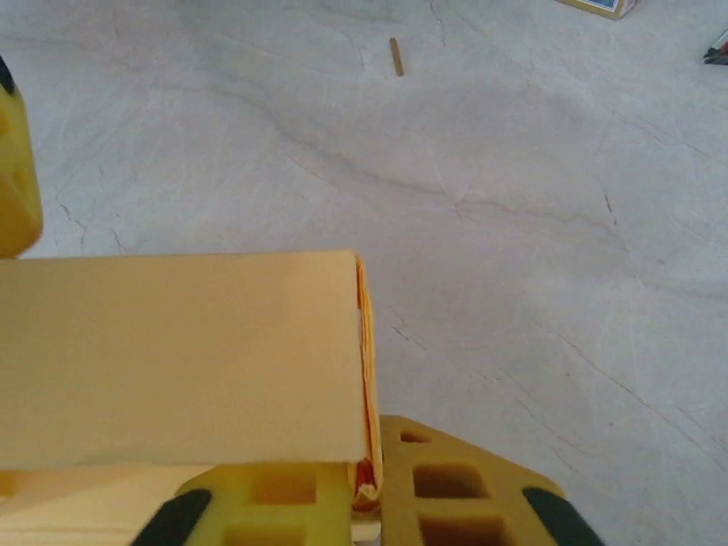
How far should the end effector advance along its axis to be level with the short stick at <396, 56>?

9.6 in from the fingertips.

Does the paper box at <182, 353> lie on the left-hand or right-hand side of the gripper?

I'd say left.

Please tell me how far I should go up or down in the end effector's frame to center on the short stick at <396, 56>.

The gripper should go 2.8 in up.

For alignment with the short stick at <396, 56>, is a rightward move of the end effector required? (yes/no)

yes

